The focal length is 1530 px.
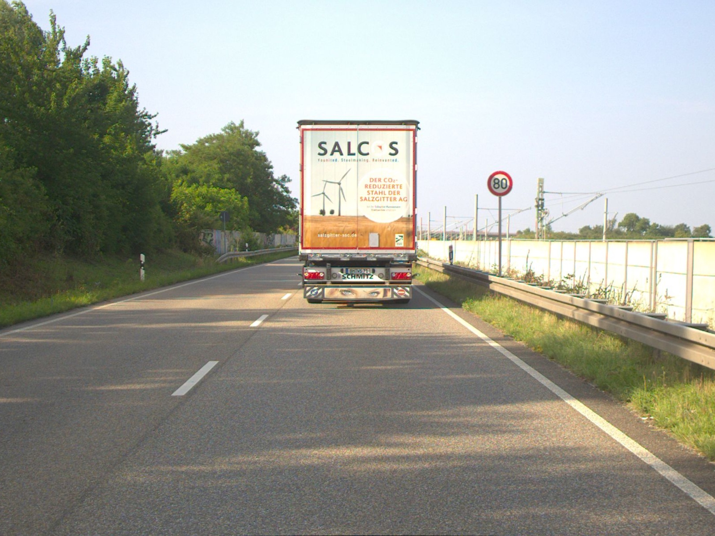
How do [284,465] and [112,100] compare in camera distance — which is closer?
[284,465]

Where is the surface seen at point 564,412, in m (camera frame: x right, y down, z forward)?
(1.88, 1.30, 13.86)

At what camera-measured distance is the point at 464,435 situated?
12224mm

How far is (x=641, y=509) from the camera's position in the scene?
8950mm

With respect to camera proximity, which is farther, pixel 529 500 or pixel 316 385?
pixel 316 385

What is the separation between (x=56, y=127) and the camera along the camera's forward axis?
182 ft

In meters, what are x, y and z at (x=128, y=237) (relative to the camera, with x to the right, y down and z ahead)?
(-9.69, -1.26, 64.84)

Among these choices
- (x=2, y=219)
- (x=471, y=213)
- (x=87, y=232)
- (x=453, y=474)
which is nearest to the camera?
(x=453, y=474)

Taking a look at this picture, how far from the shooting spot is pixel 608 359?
1763 cm

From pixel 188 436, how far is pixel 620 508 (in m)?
4.09

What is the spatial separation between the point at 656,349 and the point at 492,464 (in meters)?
5.65

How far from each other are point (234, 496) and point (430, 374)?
8583mm

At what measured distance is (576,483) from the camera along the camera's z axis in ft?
32.3

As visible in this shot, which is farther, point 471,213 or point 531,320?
point 471,213

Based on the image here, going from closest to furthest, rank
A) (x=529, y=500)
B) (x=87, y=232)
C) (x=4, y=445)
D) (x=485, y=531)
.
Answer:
(x=485, y=531)
(x=529, y=500)
(x=4, y=445)
(x=87, y=232)

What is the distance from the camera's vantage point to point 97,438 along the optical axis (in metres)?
11.7

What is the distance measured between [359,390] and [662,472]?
18.7 ft

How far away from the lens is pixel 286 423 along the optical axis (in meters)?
12.9

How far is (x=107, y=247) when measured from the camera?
5865 centimetres

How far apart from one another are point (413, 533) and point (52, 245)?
44.0 meters

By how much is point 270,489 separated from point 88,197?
51.1 metres

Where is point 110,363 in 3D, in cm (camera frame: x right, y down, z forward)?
(-302, 116, 1874)

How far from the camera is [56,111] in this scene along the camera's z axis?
5313 cm
